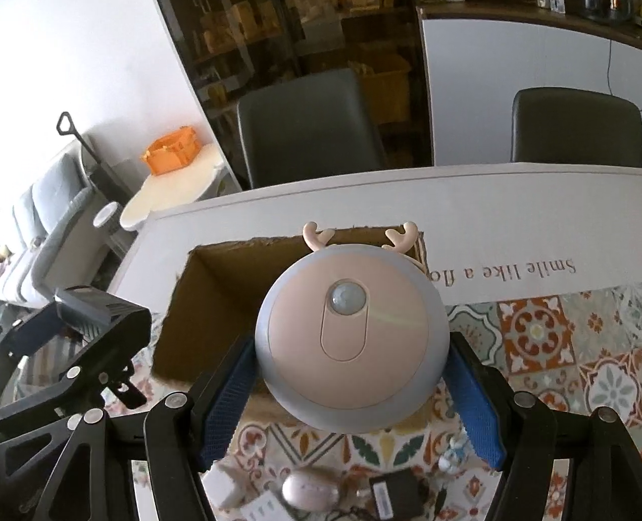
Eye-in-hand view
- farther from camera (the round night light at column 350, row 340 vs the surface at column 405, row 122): The surface at column 405, row 122
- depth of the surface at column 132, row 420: 7.2 cm
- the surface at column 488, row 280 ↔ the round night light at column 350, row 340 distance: 34.5 cm
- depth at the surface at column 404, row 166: 124.4 cm
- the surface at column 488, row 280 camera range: 36.7 cm
